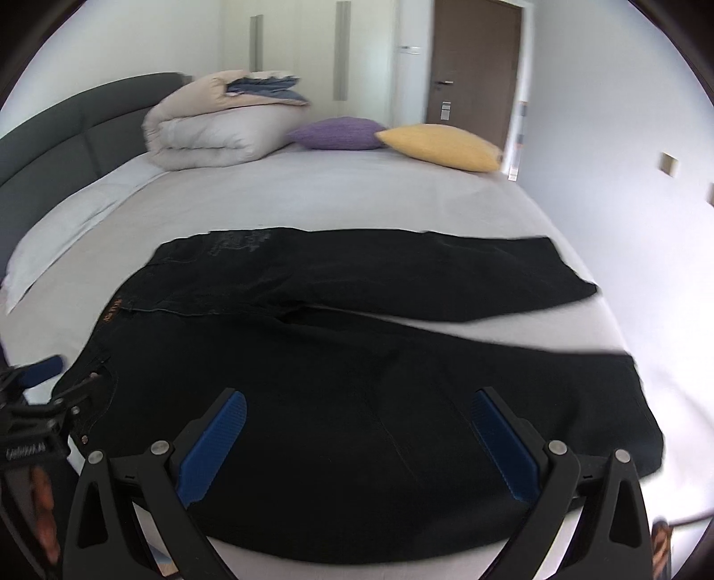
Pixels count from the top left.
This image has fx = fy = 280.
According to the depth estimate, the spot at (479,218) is 53.4 cm from the camera.
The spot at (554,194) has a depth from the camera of 155.8 cm.
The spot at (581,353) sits 27.2 cm from the camera.
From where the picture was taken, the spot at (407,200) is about 59.0 cm away.
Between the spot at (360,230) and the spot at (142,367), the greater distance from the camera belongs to the spot at (360,230).
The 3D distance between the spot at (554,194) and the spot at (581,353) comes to 198.8 cm.
